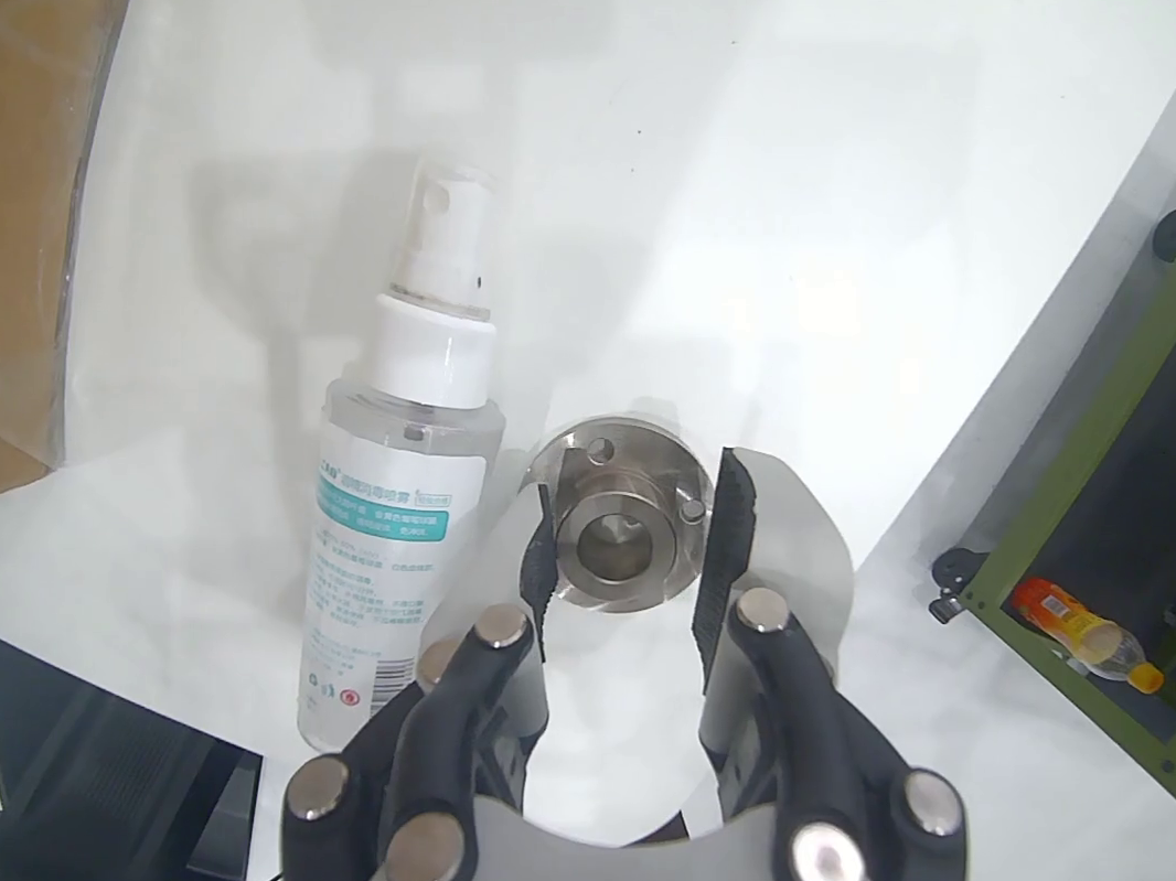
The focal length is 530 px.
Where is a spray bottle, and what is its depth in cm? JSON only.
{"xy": [409, 438], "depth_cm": 11.3}
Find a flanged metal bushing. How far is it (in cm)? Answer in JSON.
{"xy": [630, 498], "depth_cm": 12.3}
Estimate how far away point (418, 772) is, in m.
0.07
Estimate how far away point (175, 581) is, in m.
0.16
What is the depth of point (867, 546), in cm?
15.1
